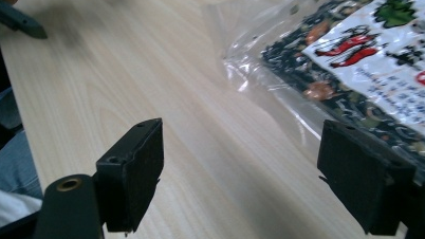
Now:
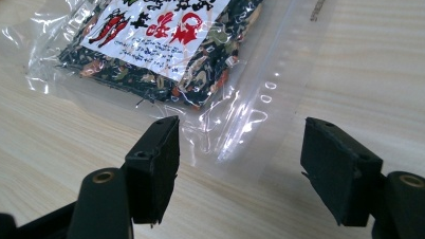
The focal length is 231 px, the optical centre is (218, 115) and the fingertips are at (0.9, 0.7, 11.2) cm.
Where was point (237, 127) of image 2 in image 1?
out of view
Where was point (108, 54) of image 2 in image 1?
[345, 82]
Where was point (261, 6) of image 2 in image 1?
out of view
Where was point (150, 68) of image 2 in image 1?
out of view
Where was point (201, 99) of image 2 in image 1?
out of view
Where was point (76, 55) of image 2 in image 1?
[295, 63]
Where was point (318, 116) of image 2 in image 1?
out of view
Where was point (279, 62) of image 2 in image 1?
out of view
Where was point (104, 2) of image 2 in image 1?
[339, 9]
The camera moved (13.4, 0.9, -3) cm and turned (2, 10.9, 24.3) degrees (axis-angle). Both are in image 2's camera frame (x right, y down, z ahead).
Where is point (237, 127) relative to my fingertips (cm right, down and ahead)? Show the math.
Same point in image 1: out of view, so can't triangulate
Depth ≈ 15.0 cm
Right of the camera = (x − centre x) × depth / focal length = (237 − 218) × 15.0 / 231 = 1.2 cm
Down from the camera = (y − centre y) × depth / focal length = (127 − 115) × 15.0 / 231 = 0.8 cm
Offset = (right, down, depth) − fingertips = (1.2, 0.8, 15.0) − (0.9, 0.7, 11.2) = (0.3, 0.1, 3.8) cm
Would closing now pinch that exact spot? no
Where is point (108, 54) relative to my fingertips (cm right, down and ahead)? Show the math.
Same point in image 1: (345, 82)
Lens distortion: small
Corrected for the turn = (345, 82) rotated by (-2, -10.9, -24.3) degrees = (273, 55)
Disparity in x = 273 − 108 = 165 px
Pixels from centre = 273 − 218 = 55 px
Depth = (focal length × move right − pixels from centre × move ahead) / disparity = (231 × 13.4 − 55 × (-3)) / 165 = (3095.4 − (-165)) / 165 = 3260.4 / 165 = 19.8 cm
Right of the camera = (x − centre x) × depth / focal length = (108 − 218) × 19.8 / 231 = -9.4 cm
Down from the camera = (y − centre y) × depth / focal length = (54 − 115) × 19.8 / 231 = -5.2 cm
Offset = (right, down, depth) − fingertips = (-9.4, -5.2, 19.8) − (0.9, 0.7, 11.2) = (-10.3, -5.9, 8.6) cm
Would closing now pinch that exact spot? no
